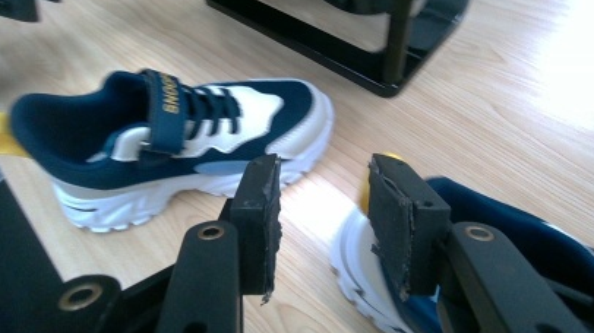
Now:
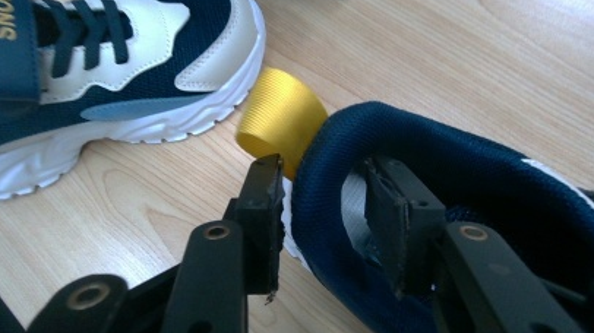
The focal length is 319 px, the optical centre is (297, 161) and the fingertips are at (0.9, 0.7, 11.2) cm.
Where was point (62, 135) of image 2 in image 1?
[167, 183]
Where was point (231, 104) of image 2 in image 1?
[300, 171]
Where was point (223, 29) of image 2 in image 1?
[304, 115]
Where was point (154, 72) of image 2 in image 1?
[254, 141]
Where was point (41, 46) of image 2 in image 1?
[188, 118]
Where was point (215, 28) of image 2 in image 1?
[299, 114]
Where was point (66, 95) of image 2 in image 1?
[190, 153]
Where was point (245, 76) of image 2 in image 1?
[313, 150]
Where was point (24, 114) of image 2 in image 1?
[159, 164]
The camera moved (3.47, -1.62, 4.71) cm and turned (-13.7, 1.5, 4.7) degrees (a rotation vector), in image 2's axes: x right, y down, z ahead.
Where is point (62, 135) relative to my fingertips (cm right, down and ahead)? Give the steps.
Same point in image 1: (167, 183)
Lens distortion: small
Corrected for the turn = (167, 183) rotated by (13.7, -1.5, -4.7) degrees = (155, 117)
Shift in x = 155 − 62 = 93 px
Pixels from centre = 155 − 297 = -142 px
Depth = (focal length × move right − pixels from centre × move ahead) ÷ shift = (319 × 3.47 − (-142) × 4.71) ÷ 93 = (1106.93 − (-668.82)) ÷ 93 = 1775.75 ÷ 93 = 19.1 cm
Right of the camera ≈ -14.3 cm
Down from the camera ≈ -1.6 cm
From the fingertips = (right, down, depth) − fingertips = (-14.3, -1.6, 19.1) − (0.9, 0.7, 11.2) = (-15.2, -2.3, 7.9) cm
Between the fingers? no
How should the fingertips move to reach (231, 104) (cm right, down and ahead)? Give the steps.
Same point in image 1: (300, 171)
Lens distortion: small
Corrected for the turn = (300, 171) rotated by (13.7, -1.5, -4.7) degrees = (289, 94)
Shift in x = 289 − 231 = 58 px
Pixels from centre = 289 − 297 = -8 px
Depth = (focal length × move right − pixels from centre × move ahead) ÷ shift = (319 × 3.47 − (-8) × 4.71) ÷ 58 = (1106.93 − (-37.68)) ÷ 58 = 1144.61 ÷ 58 = 19.7 cm
Right of the camera = (x − centre x) × depth ÷ focal length = (231 − 297) × 19.7 ÷ 319 = -4.1 cm
Down from the camera = (y − centre y) × depth ÷ focal length = (104 − 161) × 19.7 ÷ 319 = -3.5 cm
From the fingertips = (right, down, depth) − fingertips = (-4.1, -3.5, 19.7) − (0.9, 0.7, 11.2) = (-5.0, -4.2, 8.5) cm
Between the fingers? no
